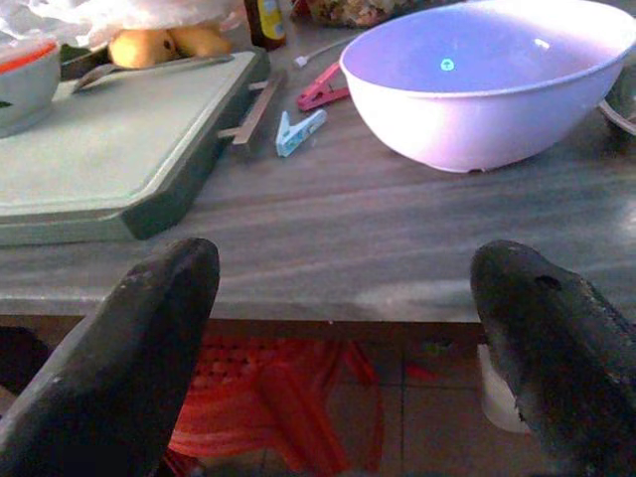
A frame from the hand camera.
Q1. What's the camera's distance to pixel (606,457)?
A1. 2.4in

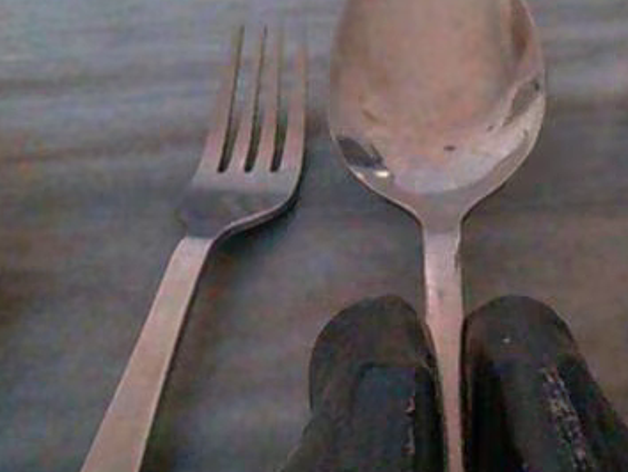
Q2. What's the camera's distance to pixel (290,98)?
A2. 6.2in

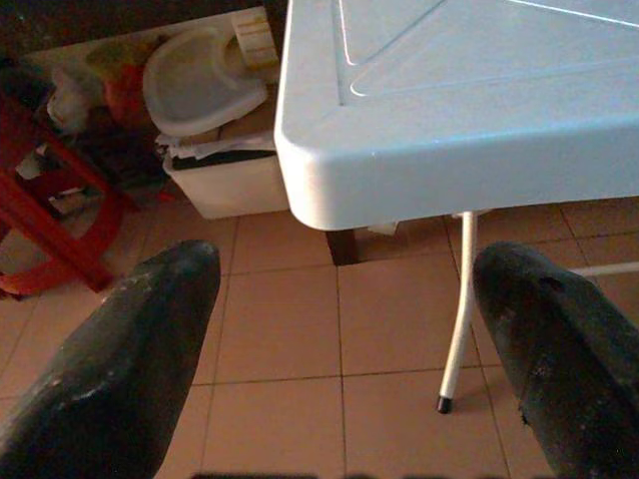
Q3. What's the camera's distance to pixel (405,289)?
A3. 35.1in

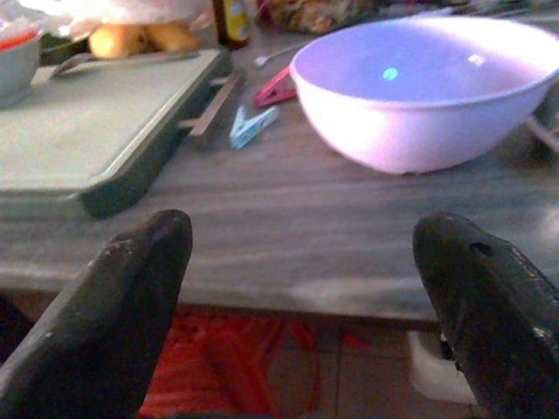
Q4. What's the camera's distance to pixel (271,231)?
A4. 7.7in

